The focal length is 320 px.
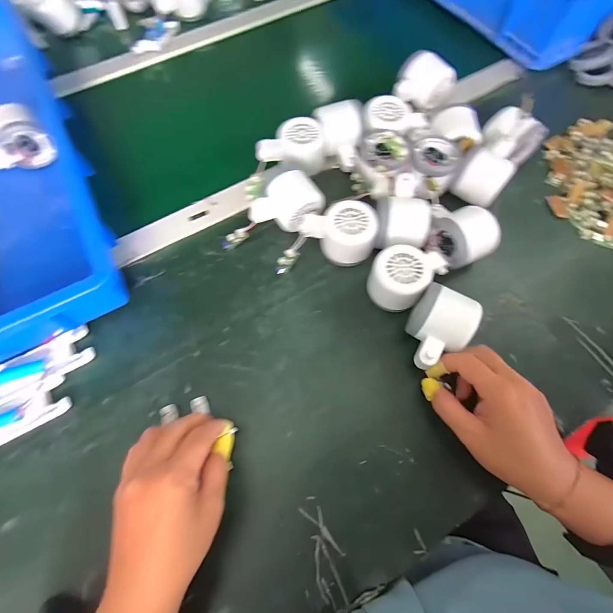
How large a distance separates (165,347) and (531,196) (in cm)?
49.1

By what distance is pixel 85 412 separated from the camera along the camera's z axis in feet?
1.055

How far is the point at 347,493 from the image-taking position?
29.5 centimetres

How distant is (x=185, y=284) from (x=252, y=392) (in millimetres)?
149

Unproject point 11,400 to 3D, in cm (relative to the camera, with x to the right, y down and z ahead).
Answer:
(-30.5, 9.7, 33.4)

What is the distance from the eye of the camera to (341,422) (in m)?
0.322

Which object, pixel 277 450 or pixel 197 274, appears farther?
pixel 197 274

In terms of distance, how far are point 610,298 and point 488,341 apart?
0.497ft

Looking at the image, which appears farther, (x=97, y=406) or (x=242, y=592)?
(x=97, y=406)

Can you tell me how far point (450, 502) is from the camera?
28.7cm

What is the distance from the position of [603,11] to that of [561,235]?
0.368m

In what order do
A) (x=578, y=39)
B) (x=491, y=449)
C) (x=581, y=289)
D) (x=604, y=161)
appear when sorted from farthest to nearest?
(x=578, y=39), (x=604, y=161), (x=581, y=289), (x=491, y=449)

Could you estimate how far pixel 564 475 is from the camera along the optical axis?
0.243 metres

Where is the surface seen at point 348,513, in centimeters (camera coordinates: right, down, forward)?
(3.8, 18.5, 28.8)

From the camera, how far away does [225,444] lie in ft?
0.946

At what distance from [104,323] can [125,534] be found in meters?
0.217

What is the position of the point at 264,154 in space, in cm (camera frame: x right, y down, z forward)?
(-5.3, -19.3, 40.9)

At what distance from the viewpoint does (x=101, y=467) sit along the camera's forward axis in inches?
12.13

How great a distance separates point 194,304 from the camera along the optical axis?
1.200 feet

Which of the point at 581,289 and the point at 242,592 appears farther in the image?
the point at 581,289

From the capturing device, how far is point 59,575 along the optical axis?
0.275 metres

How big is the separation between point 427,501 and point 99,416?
1.060 ft

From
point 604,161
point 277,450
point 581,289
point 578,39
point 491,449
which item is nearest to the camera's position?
point 491,449
